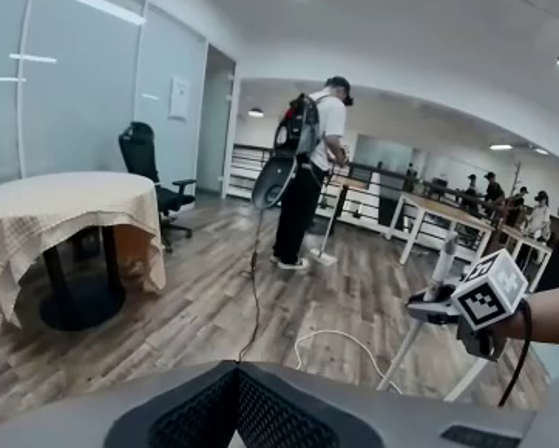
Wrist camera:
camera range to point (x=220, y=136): 386.6 centimetres
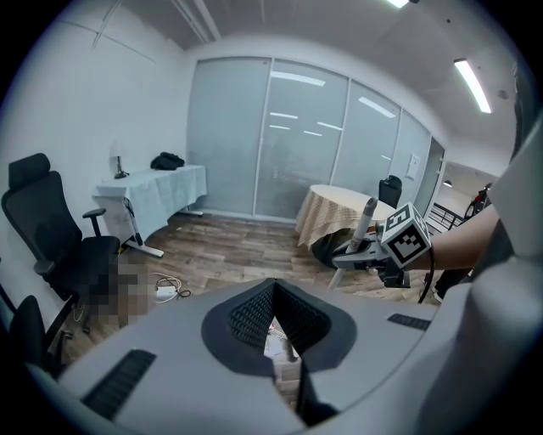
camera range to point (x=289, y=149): 161.7 centimetres
